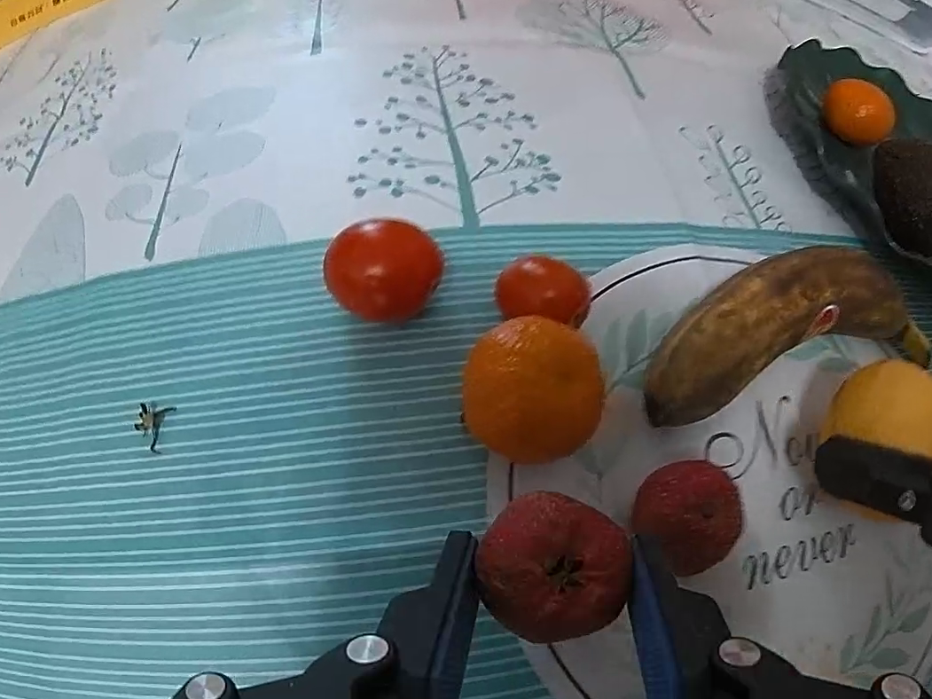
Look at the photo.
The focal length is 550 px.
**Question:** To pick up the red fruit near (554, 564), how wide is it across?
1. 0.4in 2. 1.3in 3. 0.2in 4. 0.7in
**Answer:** 2. 1.3in

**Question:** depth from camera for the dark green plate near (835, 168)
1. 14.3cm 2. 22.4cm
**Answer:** 2. 22.4cm

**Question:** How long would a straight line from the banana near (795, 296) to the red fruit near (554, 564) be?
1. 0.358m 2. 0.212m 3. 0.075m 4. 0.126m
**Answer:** 4. 0.126m

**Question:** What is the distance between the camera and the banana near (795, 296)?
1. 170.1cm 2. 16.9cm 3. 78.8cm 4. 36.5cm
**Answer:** 2. 16.9cm

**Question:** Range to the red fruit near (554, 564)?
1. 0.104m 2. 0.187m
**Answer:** 1. 0.104m

